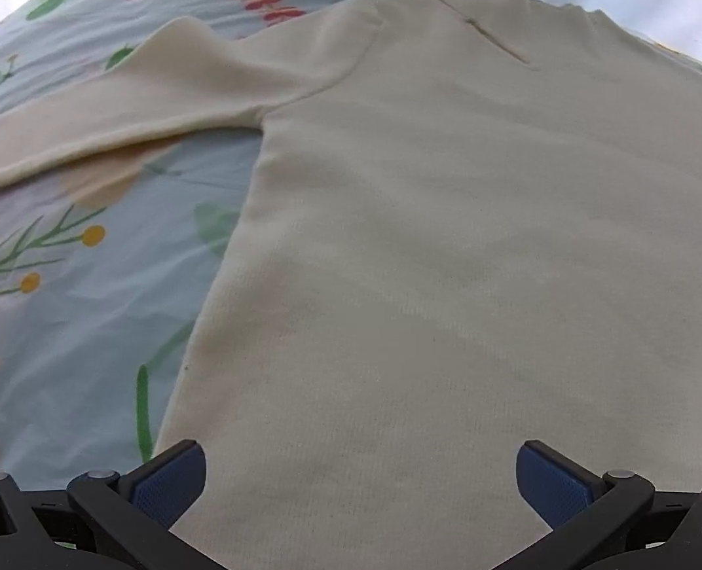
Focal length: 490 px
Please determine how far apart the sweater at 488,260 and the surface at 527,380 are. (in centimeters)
6.1

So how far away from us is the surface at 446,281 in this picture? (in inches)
8.4

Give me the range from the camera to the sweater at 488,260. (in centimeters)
22.0

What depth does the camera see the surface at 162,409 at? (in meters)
0.182

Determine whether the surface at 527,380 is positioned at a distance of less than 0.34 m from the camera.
yes

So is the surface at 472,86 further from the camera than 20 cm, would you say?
yes

